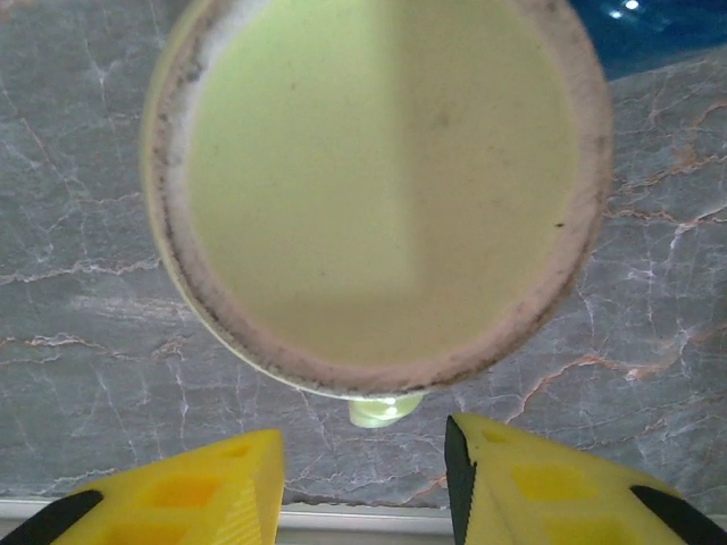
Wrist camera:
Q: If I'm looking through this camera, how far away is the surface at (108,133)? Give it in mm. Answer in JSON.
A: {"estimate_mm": 139}
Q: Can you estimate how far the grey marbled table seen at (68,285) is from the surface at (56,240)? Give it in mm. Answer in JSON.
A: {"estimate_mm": 16}
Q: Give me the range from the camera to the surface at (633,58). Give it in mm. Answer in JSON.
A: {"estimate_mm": 90}
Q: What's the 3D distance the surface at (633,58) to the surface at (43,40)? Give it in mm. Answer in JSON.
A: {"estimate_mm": 155}
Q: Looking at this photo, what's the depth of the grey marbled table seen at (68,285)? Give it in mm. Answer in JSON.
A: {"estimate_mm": 151}
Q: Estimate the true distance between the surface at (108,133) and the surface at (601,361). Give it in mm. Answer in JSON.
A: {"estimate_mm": 208}
